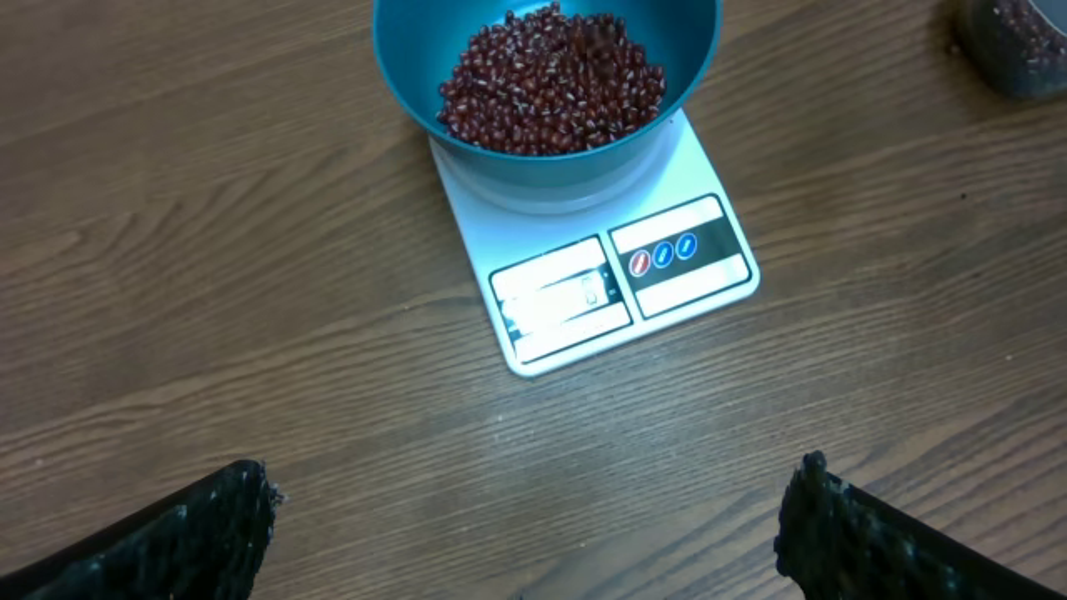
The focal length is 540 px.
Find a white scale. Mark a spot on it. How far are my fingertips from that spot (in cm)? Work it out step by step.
Where the fingertips would meet: pixel (530, 493), depth ≈ 9.5 cm
White scale: pixel (609, 259), depth ≈ 30.9 cm
Forward = object depth - fingertip depth = 30.9 - 9.5 = 21.4 cm
Right of the fingertips ≈ 4.3 cm
Down from the fingertips ≈ -5.8 cm
Total distance = √(forward² + right² + down²) = √(21.4² + 4.3² + (-5.8)²) = 22.6 cm
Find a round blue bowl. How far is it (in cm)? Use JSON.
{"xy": [424, 27], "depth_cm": 29.6}
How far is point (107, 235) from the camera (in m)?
0.355
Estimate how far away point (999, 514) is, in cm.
28.0
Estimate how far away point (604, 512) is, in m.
0.291
